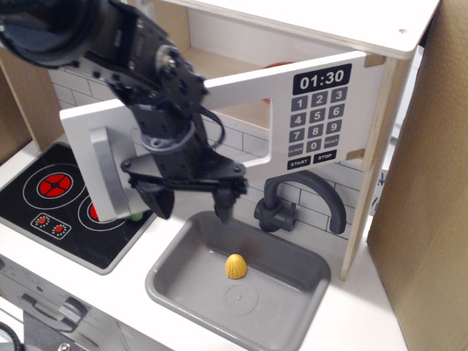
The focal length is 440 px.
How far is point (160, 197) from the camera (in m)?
0.38
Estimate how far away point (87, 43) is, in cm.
20.5
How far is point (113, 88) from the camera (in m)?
0.28
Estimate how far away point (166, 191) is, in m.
0.40
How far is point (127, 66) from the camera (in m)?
0.23
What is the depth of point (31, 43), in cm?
18.4
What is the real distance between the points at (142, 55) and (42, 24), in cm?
6.9
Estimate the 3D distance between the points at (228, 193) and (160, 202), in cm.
6.9
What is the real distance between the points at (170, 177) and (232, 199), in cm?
5.3
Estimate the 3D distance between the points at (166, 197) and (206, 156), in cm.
6.6
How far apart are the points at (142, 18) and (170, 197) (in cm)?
20.1
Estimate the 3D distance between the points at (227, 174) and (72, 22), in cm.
18.3
